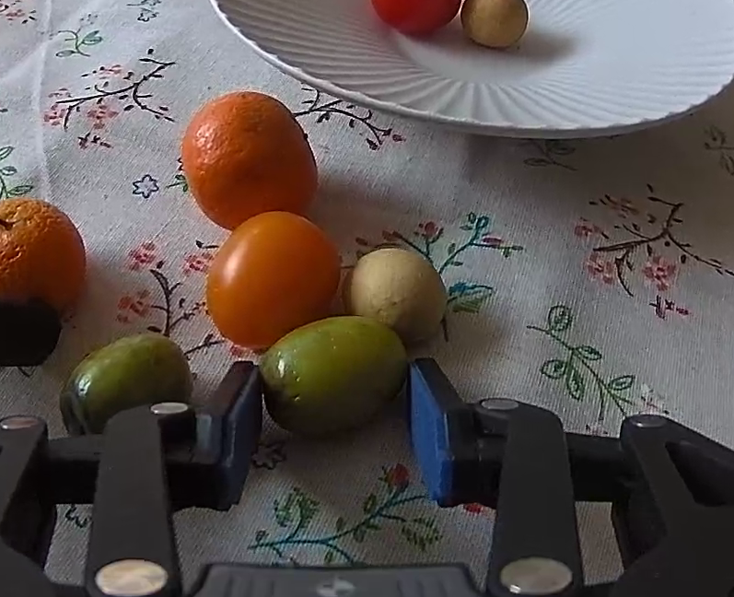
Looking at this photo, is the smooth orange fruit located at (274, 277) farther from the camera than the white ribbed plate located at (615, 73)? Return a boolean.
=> false
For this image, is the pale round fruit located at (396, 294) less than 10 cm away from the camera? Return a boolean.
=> false
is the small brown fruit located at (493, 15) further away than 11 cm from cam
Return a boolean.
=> true
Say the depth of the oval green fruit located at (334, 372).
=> 14.0 cm
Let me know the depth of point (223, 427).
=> 10.3 cm
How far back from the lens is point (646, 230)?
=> 20.9 cm
